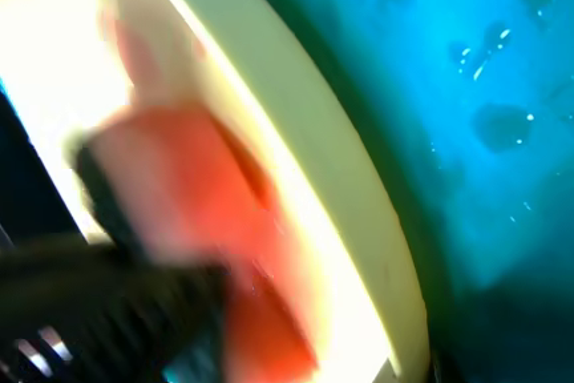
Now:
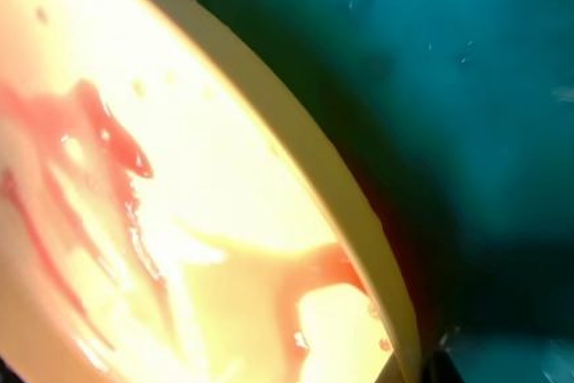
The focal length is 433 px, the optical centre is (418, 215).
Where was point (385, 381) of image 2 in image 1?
on the gripper
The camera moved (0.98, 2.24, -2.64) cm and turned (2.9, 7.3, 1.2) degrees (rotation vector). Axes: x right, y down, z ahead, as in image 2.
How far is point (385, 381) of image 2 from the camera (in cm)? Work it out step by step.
Match in image 1: it moves with the camera, so can't triangulate
Estimated depth ≈ 7.5 cm
